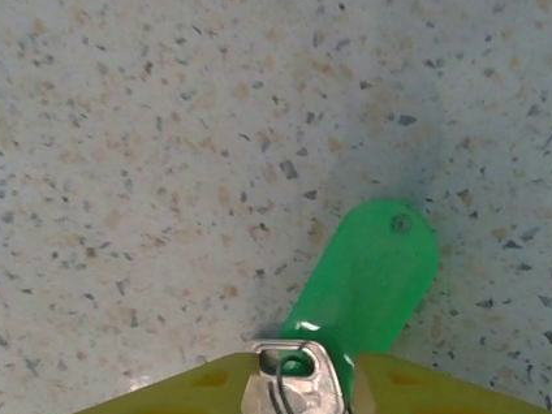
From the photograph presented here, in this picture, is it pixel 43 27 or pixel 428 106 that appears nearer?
pixel 428 106

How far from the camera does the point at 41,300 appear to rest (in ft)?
0.47

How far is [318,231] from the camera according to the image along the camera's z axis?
0.377ft

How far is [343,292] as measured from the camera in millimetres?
108

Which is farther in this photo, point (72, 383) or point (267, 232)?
point (72, 383)

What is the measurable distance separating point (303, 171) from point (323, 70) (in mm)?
23

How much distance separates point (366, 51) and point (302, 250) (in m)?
0.05

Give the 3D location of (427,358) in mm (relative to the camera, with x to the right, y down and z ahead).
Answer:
(32, 32, 108)

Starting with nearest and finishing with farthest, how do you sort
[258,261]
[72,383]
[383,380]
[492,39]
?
1. [383,380]
2. [492,39]
3. [258,261]
4. [72,383]

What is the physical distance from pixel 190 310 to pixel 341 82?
0.07 metres

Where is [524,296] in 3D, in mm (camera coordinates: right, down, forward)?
(50, 18, 101)

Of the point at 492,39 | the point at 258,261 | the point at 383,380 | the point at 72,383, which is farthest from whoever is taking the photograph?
the point at 72,383

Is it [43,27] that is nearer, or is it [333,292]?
[333,292]

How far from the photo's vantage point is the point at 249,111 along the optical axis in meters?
0.12

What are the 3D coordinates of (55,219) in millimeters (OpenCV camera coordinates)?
(-59, 3, 139)

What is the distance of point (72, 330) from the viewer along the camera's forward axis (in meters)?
0.14

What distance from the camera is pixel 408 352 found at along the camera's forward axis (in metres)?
0.11

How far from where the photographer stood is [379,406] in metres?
0.07

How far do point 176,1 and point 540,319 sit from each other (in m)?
0.11

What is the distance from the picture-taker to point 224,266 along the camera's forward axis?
12.3 cm

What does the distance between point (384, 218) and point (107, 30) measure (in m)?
0.09

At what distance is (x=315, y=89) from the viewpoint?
113 mm

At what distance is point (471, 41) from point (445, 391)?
0.07 meters
